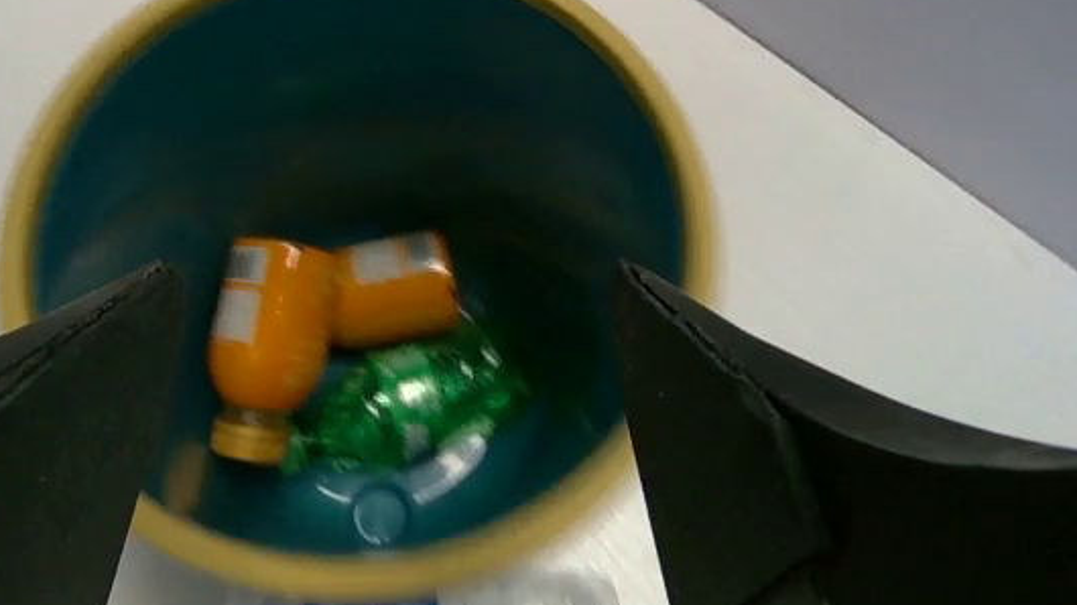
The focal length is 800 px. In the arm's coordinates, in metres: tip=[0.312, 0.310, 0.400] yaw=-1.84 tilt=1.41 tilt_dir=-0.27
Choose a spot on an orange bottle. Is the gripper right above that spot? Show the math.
Orange bottle: at (269, 352)
Going straight down, the gripper lands at: (405, 533)
Gap right in the image ≈ -0.073 m
Gap up in the image ≈ 0.076 m
Image right, in the arm's axes = (cos(yaw), sin(yaw)) = (cos(-1.84), sin(-1.84)) = (-0.266, -0.964)
Image up, in the arm's axes = (-sin(yaw), cos(yaw)) = (0.964, -0.266)
Move = gap right * image right + gap up * image up = -0.073 * (-0.266, -0.964) + 0.076 * (0.964, -0.266) = (0.093, 0.050) m
Target = tip + move = (0.312, 0.310) + (0.093, 0.050) = (0.405, 0.360) m
Length of the move = sqrt(0.093^2 + 0.050^2) = 0.106 m
Lined up (within 0.02 m)? 0.106 >= 0.02, so no
